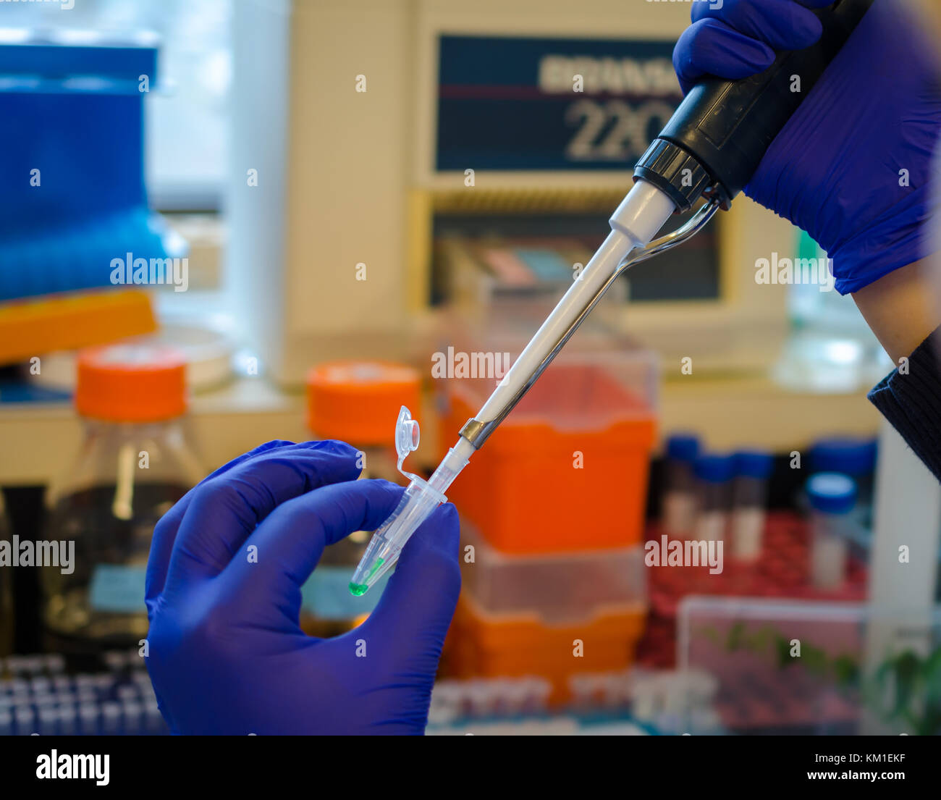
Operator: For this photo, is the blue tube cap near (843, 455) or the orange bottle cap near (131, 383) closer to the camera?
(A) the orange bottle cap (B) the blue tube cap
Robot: A
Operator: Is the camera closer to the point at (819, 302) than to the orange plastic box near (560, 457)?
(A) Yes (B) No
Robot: B
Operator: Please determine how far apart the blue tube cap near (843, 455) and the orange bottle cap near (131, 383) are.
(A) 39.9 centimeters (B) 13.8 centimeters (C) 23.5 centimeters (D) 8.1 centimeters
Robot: A
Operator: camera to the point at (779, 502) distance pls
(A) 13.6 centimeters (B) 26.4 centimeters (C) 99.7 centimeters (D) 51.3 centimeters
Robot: C
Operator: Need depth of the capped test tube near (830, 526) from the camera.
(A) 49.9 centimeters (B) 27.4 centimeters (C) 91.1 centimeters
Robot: C
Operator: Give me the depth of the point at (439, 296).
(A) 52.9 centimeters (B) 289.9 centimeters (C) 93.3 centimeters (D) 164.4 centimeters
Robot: C
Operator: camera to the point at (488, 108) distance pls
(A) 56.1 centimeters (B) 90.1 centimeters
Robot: B
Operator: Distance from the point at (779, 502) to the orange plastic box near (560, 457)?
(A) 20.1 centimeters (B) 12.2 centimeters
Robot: A
